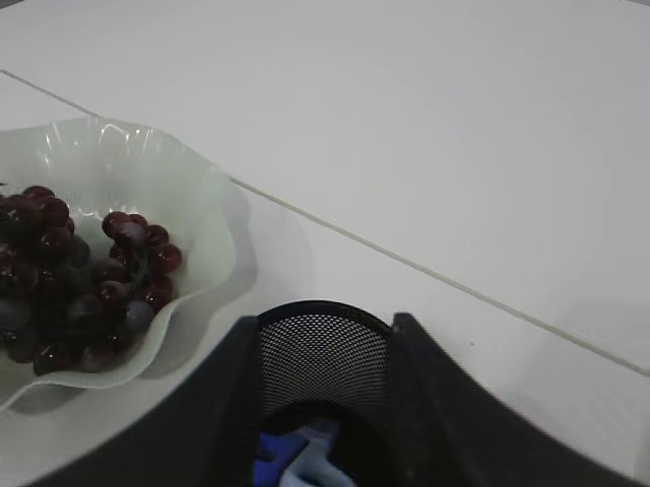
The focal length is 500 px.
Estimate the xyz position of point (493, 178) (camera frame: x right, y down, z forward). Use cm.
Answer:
(13.7, -3.8, 41.4)

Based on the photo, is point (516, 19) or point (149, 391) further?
point (516, 19)

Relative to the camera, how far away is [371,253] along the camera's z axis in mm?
357

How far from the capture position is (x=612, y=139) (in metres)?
0.454

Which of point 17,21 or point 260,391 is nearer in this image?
point 260,391

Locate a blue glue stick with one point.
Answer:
(273,446)

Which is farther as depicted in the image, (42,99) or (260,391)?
(42,99)

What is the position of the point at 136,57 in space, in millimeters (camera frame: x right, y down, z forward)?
(-204, -179, 537)

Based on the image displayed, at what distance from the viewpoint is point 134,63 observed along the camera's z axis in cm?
52.9

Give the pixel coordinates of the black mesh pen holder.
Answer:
[323,355]

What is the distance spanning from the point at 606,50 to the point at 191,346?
1.808ft

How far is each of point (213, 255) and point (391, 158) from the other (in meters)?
0.192

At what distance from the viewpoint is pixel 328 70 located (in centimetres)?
52.8

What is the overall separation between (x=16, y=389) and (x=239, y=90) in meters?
0.329

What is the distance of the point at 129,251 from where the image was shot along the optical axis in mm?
312

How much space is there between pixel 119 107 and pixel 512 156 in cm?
36.2

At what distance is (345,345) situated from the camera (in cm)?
21.3

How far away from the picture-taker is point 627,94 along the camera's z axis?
0.507 metres

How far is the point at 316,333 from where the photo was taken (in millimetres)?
211
